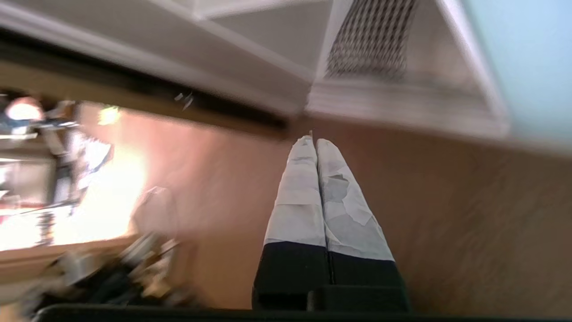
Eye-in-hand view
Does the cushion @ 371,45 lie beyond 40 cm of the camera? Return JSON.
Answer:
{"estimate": true}
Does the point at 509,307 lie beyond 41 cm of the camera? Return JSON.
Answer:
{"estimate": true}
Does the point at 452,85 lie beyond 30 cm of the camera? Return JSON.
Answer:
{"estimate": true}
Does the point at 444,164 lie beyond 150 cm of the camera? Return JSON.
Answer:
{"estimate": false}
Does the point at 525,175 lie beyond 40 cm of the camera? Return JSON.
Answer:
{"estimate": true}
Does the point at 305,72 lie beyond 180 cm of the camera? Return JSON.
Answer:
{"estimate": false}
